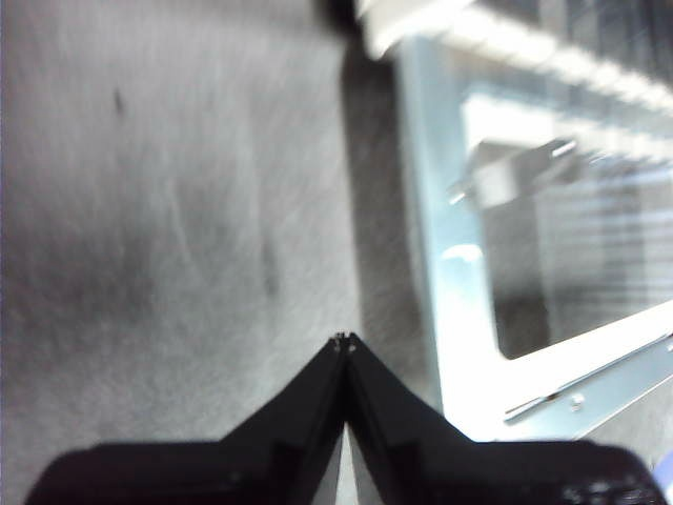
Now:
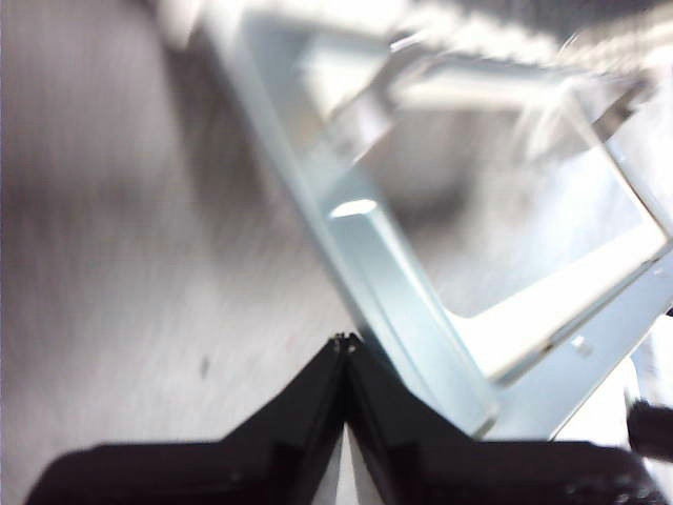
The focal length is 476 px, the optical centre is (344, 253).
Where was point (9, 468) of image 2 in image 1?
[193, 425]
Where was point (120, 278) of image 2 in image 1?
[300, 257]
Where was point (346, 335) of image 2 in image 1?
on the gripper
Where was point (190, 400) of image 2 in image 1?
hidden
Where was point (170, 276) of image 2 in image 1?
[339, 263]
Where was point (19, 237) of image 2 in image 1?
[229, 205]
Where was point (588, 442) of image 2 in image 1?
on the gripper
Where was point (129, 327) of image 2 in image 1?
[303, 306]
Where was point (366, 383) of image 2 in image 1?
on the gripper
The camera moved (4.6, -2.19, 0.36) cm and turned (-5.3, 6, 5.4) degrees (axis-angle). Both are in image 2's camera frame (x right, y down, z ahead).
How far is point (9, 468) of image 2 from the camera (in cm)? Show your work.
In image 1: (193, 425)
Lens distortion: small
Corrected for the turn = (193, 425) rotated by (5.3, -6, -5.4) degrees = (157, 398)
Parallax in x = 157 - 9 = 148 px
Pixels from centre = 157 - 344 = -187 px
Depth = (focal length * move right - pixels from centre * move ahead) / parallax = (476 * 4.6 - (-187) * 0.36) / 148 = (2189.6 - (-67.32)) / 148 = 2256.92 / 148 = 15.2 cm
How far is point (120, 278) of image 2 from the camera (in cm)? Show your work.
In image 1: (300, 257)
Lens distortion: small
Corrected for the turn = (300, 257) rotated by (5.3, -6, -5.4) degrees = (247, 219)
Parallax in x = 247 - 120 = 127 px
Pixels from centre = 247 - 344 = -97 px
Depth = (focal length * move right - pixels from centre * move ahead) / parallax = (476 * 4.6 - (-97) * 0.36) / 127 = (2189.6 - (-34.92)) / 127 = 2224.52 / 127 = 17.5 cm
